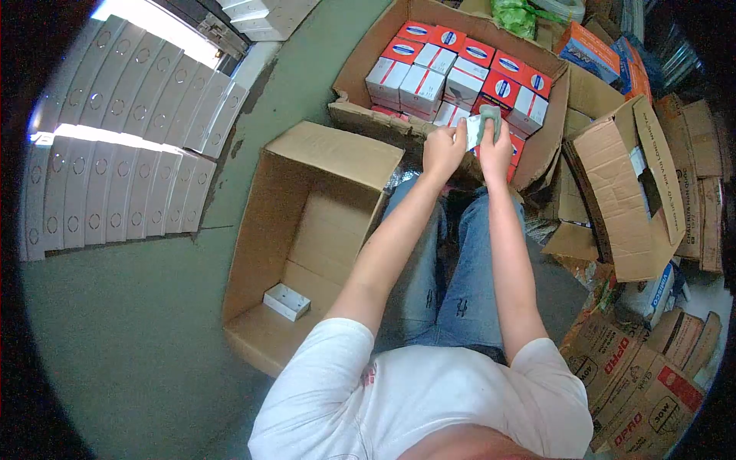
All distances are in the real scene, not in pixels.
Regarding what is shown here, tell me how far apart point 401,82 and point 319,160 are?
1.498 ft

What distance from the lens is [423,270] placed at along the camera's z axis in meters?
0.438

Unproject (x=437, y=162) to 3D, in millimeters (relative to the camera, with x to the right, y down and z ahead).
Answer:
(95, -125, 376)

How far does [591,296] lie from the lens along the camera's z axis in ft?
2.863

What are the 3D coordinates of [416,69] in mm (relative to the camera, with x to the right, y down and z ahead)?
(118, -556, 639)

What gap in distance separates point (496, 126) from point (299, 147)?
390mm

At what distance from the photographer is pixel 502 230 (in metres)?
0.355

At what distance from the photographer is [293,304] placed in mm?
768

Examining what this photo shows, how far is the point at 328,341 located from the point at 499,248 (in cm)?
29.9

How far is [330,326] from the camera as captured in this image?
0.848 feet

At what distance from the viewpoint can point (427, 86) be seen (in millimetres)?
642

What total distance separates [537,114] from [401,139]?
0.511 meters

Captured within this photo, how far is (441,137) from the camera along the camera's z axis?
1.262ft

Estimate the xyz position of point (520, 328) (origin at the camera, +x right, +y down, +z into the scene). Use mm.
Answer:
(218, 144, 299)

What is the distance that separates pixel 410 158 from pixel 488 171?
0.237m

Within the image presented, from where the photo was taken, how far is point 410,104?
734 mm

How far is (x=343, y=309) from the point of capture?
29.9 cm

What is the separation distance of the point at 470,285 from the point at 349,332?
0.284 metres
